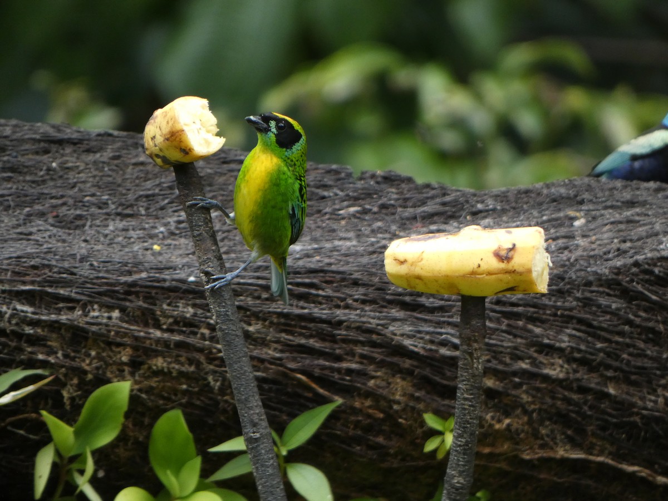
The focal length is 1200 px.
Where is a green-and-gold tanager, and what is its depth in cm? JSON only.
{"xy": [268, 197], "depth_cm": 85.4}
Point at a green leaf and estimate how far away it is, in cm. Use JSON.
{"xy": [101, 417], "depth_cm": 76.5}
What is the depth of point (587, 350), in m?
0.804
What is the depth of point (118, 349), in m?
0.794
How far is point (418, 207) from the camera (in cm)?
101.7
